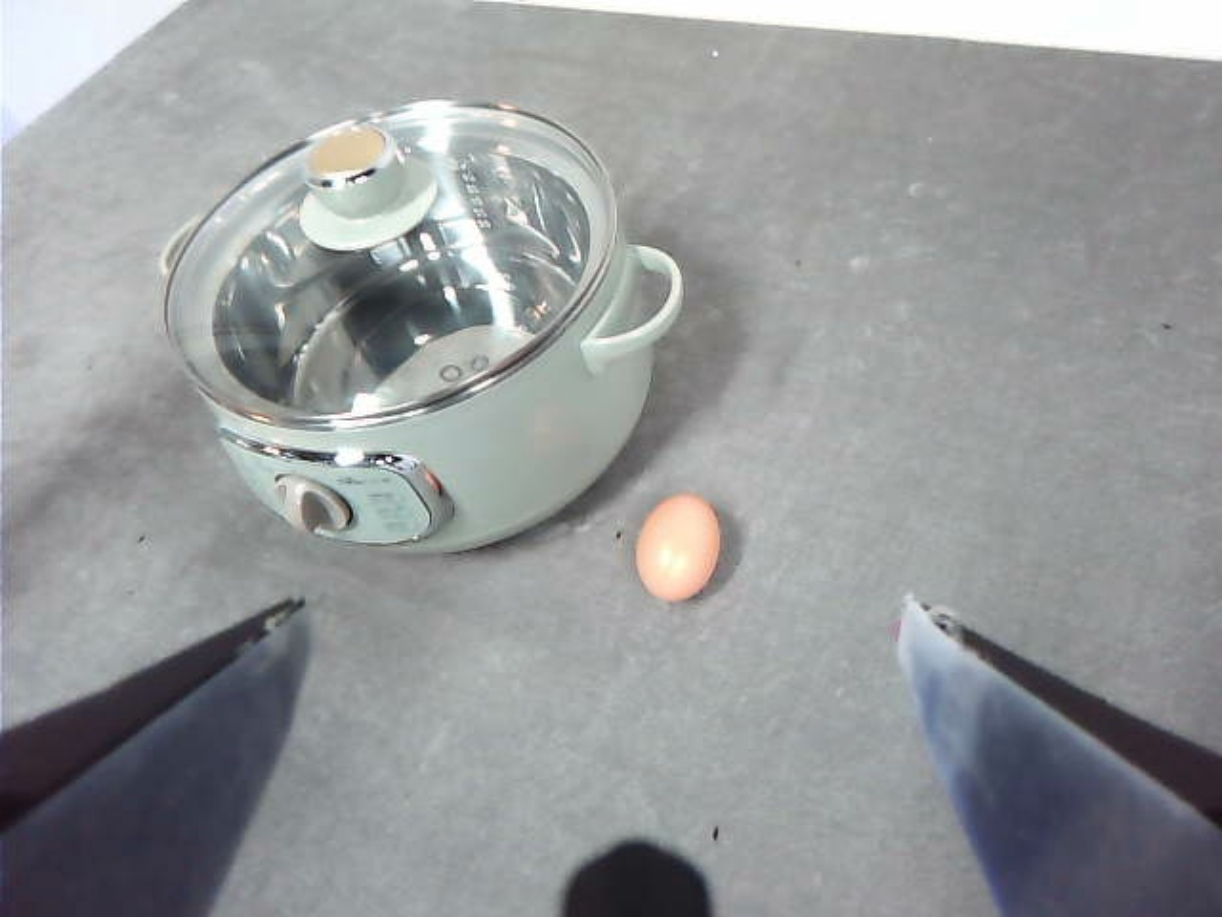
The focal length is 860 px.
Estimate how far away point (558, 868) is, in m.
0.388
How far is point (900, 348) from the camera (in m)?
0.525
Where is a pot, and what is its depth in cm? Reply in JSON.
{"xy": [413, 335], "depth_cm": 56.7}
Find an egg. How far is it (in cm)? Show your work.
Location: (680, 533)
Endpoints: (661, 598), (696, 495)
Apparent span = sqrt((696 - 661)^2 + (598 - 495)^2) = 109 px
Physical span ≈ 5.7 cm
Distance from the camera = focal length * physical span / apparent span = 860 * 5.7 / 109 = 45.0 cm
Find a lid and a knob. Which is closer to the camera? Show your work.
Lid: pixel (396, 262), depth ≈ 53.8 cm
Knob: pixel (312, 507), depth ≈ 42.0 cm
Comparison: 42.0 < 53.8
Closer to the camera: knob
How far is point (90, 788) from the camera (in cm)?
8.0
